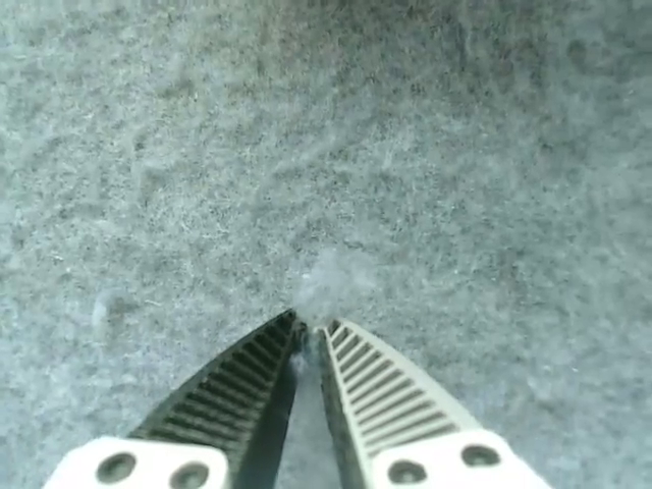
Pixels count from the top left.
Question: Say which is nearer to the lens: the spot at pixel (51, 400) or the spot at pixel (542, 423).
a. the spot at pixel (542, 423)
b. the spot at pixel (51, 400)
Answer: a

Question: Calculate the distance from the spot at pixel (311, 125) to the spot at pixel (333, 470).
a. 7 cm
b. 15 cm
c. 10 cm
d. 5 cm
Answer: c

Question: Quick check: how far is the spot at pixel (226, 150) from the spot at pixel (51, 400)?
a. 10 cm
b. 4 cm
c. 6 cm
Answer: a

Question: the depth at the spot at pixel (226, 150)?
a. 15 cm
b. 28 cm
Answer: a

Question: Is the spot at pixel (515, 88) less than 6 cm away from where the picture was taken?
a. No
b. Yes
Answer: a

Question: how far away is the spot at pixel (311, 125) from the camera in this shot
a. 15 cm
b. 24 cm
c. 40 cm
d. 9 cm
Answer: a

